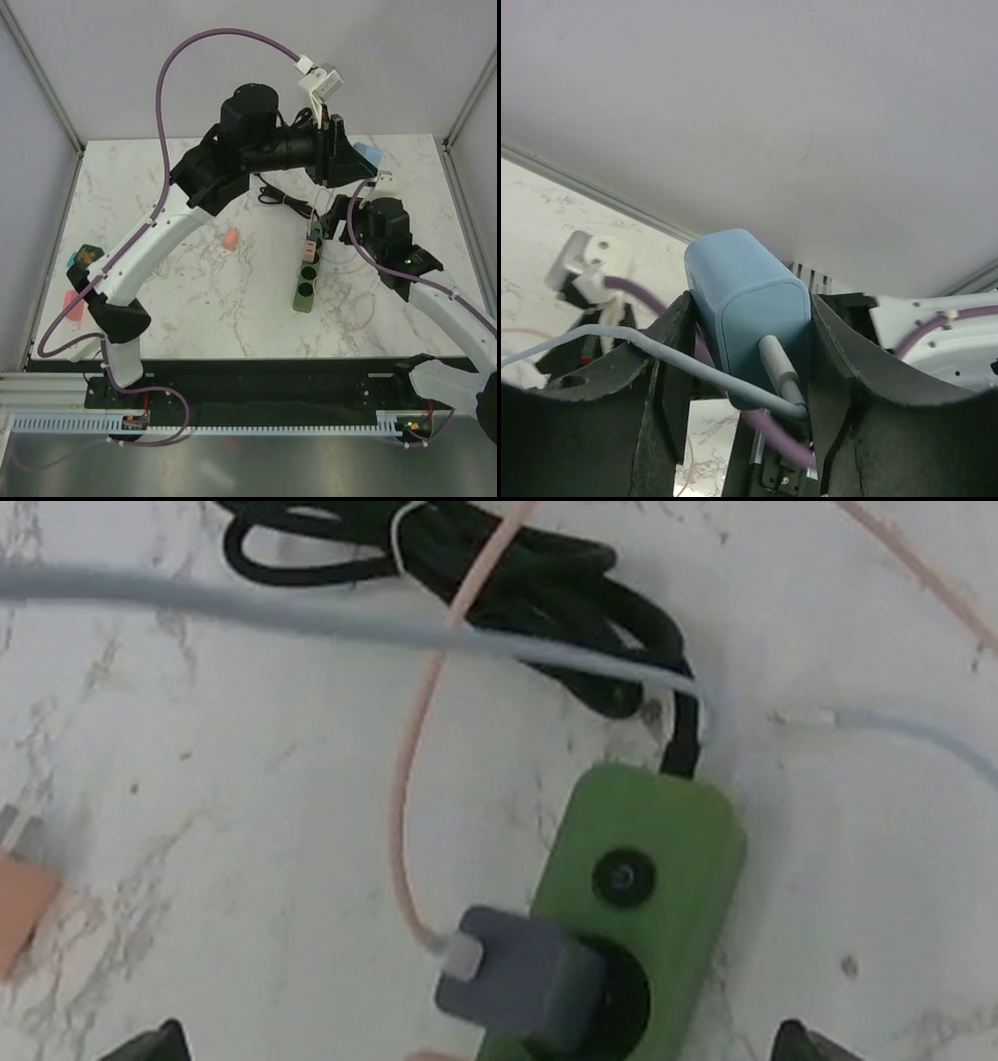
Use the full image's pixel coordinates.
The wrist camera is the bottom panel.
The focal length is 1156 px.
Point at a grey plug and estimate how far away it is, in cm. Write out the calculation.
Location: (543, 973)
Endpoints: (503, 1039), (546, 920)
Apparent size = √((546 - 503)² + (1039 - 920)²) = 127 px
Real size ≈ 3.0 cm
Depth = focal length · real size / apparent size = 1156 · 3.0 / 127 = 27.3 cm
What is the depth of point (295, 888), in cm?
37.6
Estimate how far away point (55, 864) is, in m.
0.41
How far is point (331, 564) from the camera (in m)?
0.38
